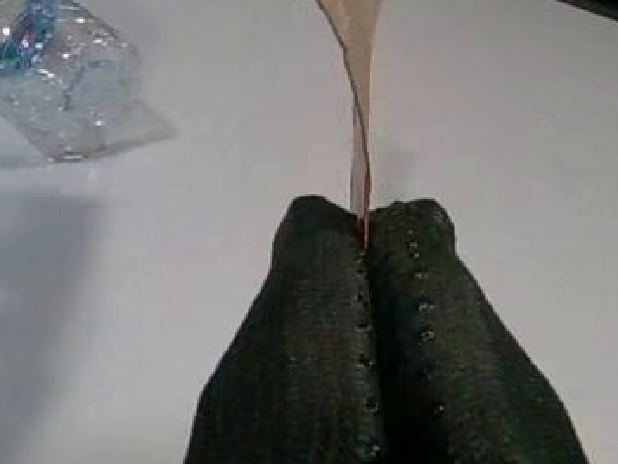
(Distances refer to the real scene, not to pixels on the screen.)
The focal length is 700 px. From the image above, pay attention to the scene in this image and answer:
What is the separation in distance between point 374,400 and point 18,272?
184 millimetres

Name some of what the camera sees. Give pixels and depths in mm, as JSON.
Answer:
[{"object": "bottle", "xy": [14, 32], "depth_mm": 260}]

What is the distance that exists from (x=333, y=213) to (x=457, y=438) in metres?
0.034

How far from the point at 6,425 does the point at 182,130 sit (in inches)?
6.26

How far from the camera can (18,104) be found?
0.266 m

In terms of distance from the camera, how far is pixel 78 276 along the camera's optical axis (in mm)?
227

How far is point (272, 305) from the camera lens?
0.235 ft

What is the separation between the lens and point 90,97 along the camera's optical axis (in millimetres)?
260

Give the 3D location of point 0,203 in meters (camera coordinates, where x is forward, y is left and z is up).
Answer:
(0.241, 0.106, 0.010)

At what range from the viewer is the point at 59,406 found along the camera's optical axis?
0.191 metres

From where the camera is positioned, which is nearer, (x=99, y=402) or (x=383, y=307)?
(x=383, y=307)

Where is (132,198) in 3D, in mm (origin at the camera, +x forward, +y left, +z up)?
(264, 66, 13)

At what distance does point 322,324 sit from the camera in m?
0.067

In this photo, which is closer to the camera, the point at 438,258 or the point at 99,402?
the point at 438,258

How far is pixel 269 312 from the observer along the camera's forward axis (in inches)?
2.79

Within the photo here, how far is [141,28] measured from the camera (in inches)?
14.46

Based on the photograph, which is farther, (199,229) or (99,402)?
(199,229)

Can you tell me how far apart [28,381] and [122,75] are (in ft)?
0.402
